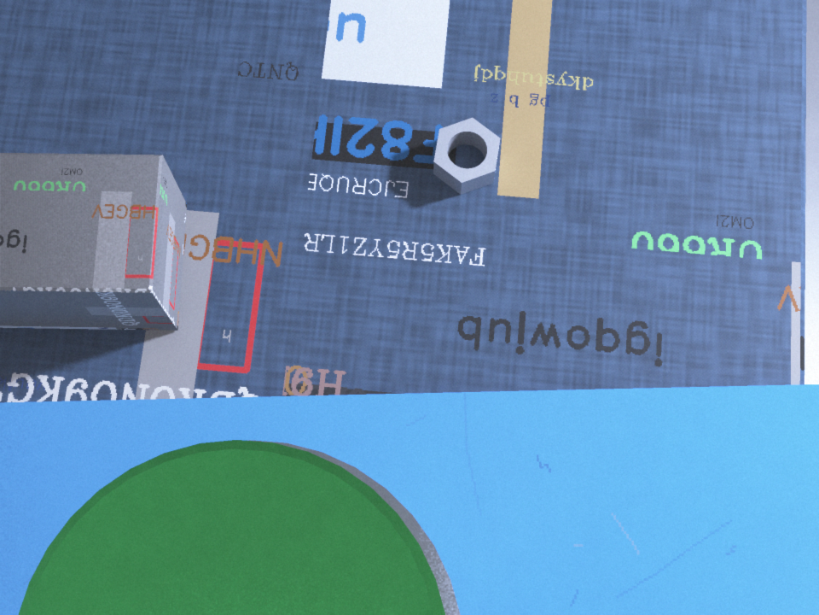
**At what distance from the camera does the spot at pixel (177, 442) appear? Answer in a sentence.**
The camera is 37.5 centimetres from the spot at pixel (177, 442).

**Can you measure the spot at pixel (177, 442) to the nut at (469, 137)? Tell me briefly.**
About 13.1 centimetres apart.

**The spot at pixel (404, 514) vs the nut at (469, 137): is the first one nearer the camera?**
yes

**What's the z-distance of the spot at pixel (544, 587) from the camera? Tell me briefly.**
About 36.3 centimetres.

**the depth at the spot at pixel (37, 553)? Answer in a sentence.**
I'd estimate 36.6 centimetres.

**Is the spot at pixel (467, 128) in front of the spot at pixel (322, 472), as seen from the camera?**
no

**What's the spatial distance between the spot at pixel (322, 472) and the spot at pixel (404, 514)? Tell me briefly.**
~2.4 centimetres

